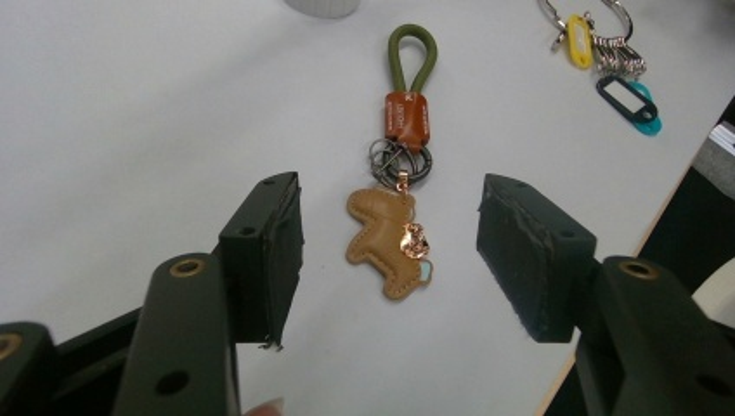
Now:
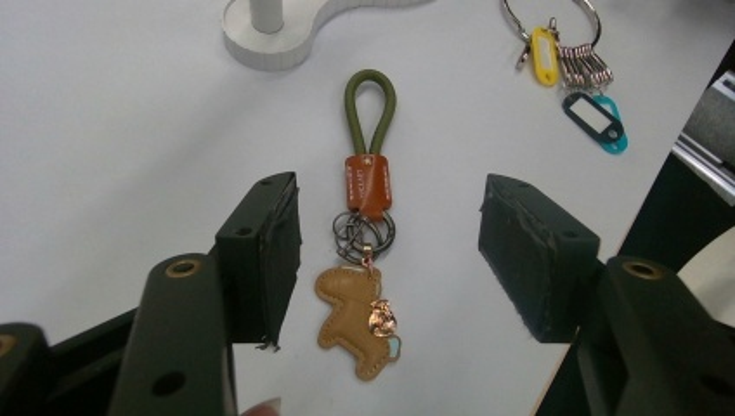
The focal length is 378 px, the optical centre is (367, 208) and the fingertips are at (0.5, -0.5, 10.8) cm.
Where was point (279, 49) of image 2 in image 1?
out of view
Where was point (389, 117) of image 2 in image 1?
[430, 64]
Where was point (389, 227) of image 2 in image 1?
[425, 159]
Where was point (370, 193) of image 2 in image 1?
[409, 125]
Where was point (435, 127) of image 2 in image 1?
[473, 85]
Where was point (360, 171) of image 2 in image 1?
[401, 105]
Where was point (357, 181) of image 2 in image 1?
[397, 113]
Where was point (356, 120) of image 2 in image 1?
[398, 63]
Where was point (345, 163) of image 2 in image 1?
[386, 99]
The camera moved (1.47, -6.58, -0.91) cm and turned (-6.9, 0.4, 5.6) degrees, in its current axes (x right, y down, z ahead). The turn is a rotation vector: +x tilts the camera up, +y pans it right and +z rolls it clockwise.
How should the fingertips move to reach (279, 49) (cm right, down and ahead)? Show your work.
Match in image 1: out of view, so can't triangulate
Depth by eye ≈ 23.7 cm
Right of the camera = (x - centre x) · depth / focal length = (279 - 367) · 23.7 / 378 = -5.5 cm
Down from the camera = (y - centre y) · depth / focal length = (49 - 208) · 23.7 / 378 = -10.0 cm
From the fingertips = (right, down, depth) - fingertips = (-5.5, -10.0, 23.7) - (0.5, -0.5, 10.8) = (-6.0, -9.5, 12.9) cm
Is that point where the fingertips would close? no
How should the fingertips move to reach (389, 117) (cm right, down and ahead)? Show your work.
Match in image 1: (430, 64)
Lens distortion: small
Without the rotation = (430, 64) rotated by (6.9, -0.4, -5.6) degrees = (413, 4)
Parallax in y = 4 - 117 = -113 px
Pixels from centre = 4 - 208 = -204 px
Depth = (focal length · move down - pixels from centre · move ahead) / parallax = (378 · (-6.58) - (-204) · (-0.91)) / (-113) = (-2487.24 - 185.64) / (-113) = -2672.88 / (-113) = 23.7 cm
Right of the camera = (x - centre x) · depth / focal length = (389 - 367) · 23.7 / 378 = 1.4 cm
Down from the camera = (y - centre y) · depth / focal length = (117 - 208) · 23.7 / 378 = -5.7 cm
From the fingertips = (right, down, depth) - fingertips = (1.4, -5.7, 23.7) - (0.5, -0.5, 10.8) = (0.9, -5.2, 12.9) cm
Is that point where the fingertips would close? no
